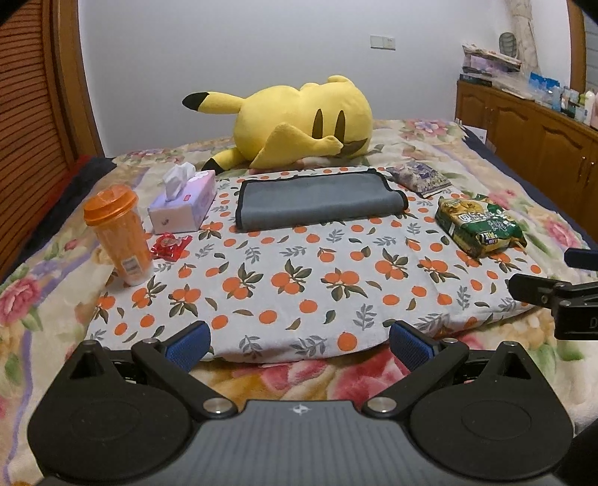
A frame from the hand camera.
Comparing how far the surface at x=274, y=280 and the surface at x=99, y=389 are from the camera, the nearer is the surface at x=99, y=389.
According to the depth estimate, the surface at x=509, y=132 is 113.9 centimetres from the camera.
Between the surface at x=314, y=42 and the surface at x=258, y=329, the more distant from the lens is the surface at x=314, y=42.
